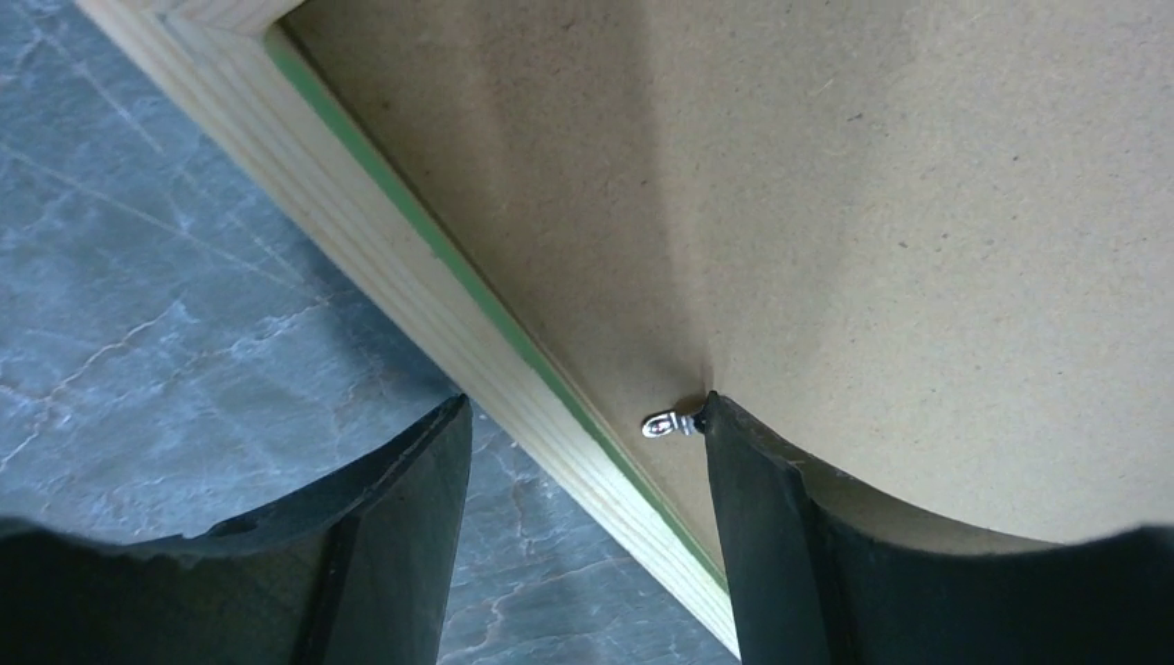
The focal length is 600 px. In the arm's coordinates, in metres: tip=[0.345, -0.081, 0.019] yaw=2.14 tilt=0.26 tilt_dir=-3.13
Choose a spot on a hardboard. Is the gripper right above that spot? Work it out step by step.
Hardboard: pixel (805, 204)
Spot straight below the gripper: (588, 408)
Gap right in the image ≈ 0.043 m
Gap up in the image ≈ 0.053 m
Image right, in the arm's axes = (cos(yaw), sin(yaw)) = (cos(2.14), sin(2.14)) = (-0.539, 0.842)
Image up, in the arm's axes = (-sin(yaw), cos(yaw)) = (-0.842, -0.539)
Move = gap right × image right + gap up × image up = 0.043 × (-0.539, 0.842) + 0.053 × (-0.842, -0.539) = (-0.068, 0.008) m
Target = tip + move = (0.345, -0.081) + (-0.068, 0.008) = (0.277, -0.073) m
Length of the move = √((-0.068)² + 0.008²) = 0.068 m
Lined up (within 0.02 m)? 0.068 ≥ 0.02, so no
